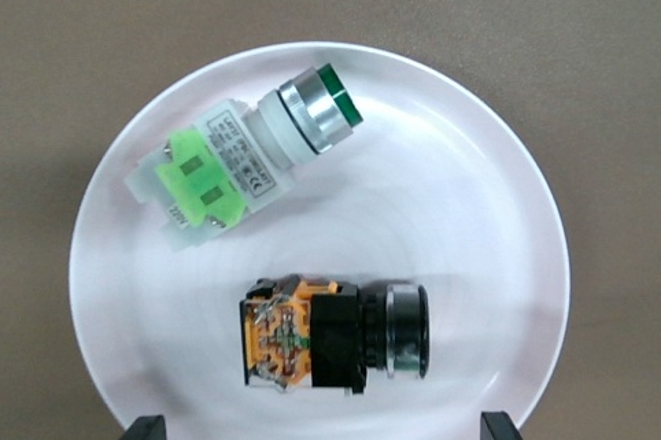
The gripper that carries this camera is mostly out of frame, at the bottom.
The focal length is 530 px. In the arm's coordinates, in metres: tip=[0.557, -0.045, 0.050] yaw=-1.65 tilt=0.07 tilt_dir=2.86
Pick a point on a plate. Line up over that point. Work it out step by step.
Plate: pixel (432, 199)
Going straight down, the gripper lands at: (328, 383)
Offset right in the image ≈ 0.040 m
Offset up in the image ≈ 0.061 m
Image right, in the arm's axes = (cos(yaw), sin(yaw)) = (cos(-1.65), sin(-1.65)) = (-0.079, -0.997)
Image up, in the arm's axes = (-sin(yaw), cos(yaw)) = (0.997, -0.079)
Move = offset right * image right + offset up * image up = 0.040 * (-0.079, -0.997) + 0.061 * (0.997, -0.079) = (0.058, -0.045) m
New position = tip + move = (0.557, -0.045) + (0.058, -0.045) = (0.615, -0.090) m
Distance to move = sqrt(0.058^2 + (-0.045)^2) = 0.073 m
Lined up already (within 0.02 m)? 0.073 >= 0.02, so no
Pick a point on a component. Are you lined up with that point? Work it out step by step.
Component: pixel (314, 333)
Going straight down, the gripper lands at: (328, 383)
Offset right in the image ≈ -0.004 m
Offset up in the image ≈ 0.019 m
Image right, in the arm's axes = (cos(yaw), sin(yaw)) = (cos(-1.65), sin(-1.65)) = (-0.079, -0.997)
Image up, in the arm's axes = (-sin(yaw), cos(yaw)) = (0.997, -0.079)
Move = offset right * image right + offset up * image up = -0.004 * (-0.079, -0.997) + 0.019 * (0.997, -0.079) = (0.019, 0.002) m
New position = tip + move = (0.557, -0.045) + (0.019, 0.002) = (0.576, -0.043) m
Distance to move = sqrt(0.019^2 + 0.002^2) = 0.019 m
Lined up (within 0.02 m)? 0.019 < 0.02, so yes
